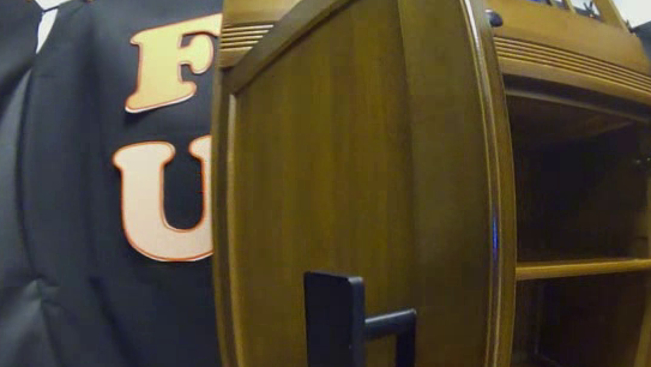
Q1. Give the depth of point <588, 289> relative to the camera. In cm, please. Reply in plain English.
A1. Close to 52.0 cm.

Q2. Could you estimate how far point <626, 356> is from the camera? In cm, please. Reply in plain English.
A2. Roughly 38.4 cm from the viewpoint.

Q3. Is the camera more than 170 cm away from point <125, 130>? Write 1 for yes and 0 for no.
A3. 0

